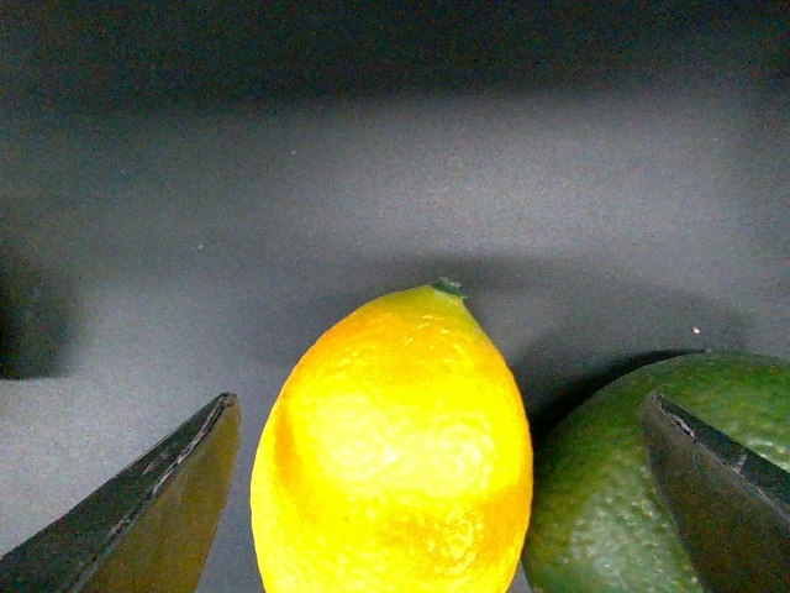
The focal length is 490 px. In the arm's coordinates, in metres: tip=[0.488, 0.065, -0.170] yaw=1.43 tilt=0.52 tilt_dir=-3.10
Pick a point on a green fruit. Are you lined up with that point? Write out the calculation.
Green fruit: at (605, 483)
Where the gripper would land: (433, 412)
Offset right in the picture ≈ 0.036 m
Offset up in the picture ≈ -0.015 m
Picture right, in the arm's axes = (cos(yaw), sin(yaw)) = (cos(1.43), sin(1.43)) = (0.140, 0.990)
Picture up, in the arm's axes = (-sin(yaw), cos(yaw)) = (-0.990, 0.140)
Move = offset right × picture right + offset up × picture up = 0.036 × (0.140, 0.990) + (-0.015) × (-0.990, 0.140) = (0.020, 0.034) m
New position = tip + move = (0.488, 0.065) + (0.020, 0.034) = (0.508, 0.099) m
Distance to move = √(0.020² + 0.034²) = 0.039 m
Lined up (within 0.02 m)? 0.039 ≥ 0.02, so no
